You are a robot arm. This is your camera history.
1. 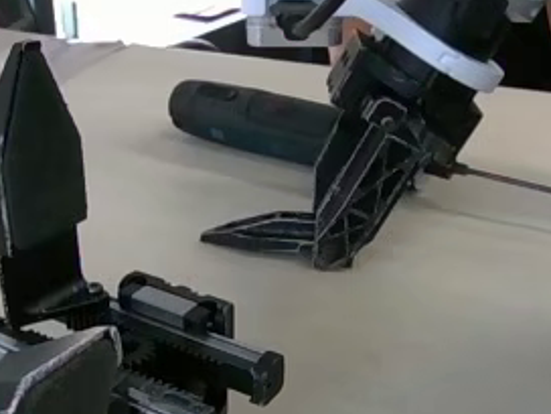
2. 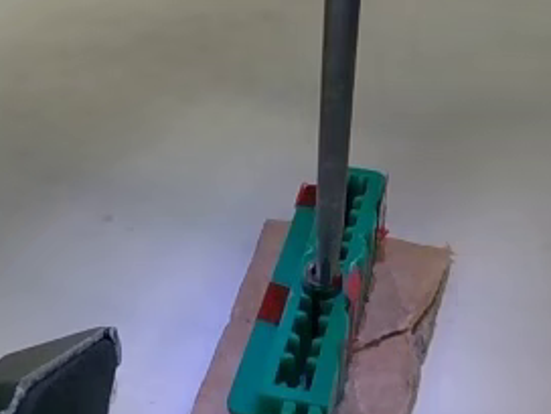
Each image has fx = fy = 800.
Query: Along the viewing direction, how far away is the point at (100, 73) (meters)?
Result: About 0.174m
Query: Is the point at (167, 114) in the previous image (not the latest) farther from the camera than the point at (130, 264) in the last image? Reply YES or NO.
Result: YES
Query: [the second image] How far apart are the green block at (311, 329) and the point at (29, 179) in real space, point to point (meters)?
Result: About 0.069m
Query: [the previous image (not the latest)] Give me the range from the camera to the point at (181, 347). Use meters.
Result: About 0.210m
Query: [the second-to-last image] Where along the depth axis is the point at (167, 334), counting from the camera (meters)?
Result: About 0.212m
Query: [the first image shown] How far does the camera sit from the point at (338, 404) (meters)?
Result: About 0.291m
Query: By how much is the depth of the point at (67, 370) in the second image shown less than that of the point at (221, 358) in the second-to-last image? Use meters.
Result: 0.123m
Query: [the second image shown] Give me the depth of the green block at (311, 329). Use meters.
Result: About 0.100m
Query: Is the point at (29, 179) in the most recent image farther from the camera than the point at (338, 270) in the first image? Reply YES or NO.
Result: NO
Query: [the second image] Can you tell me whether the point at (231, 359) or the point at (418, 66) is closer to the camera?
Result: The point at (231, 359)
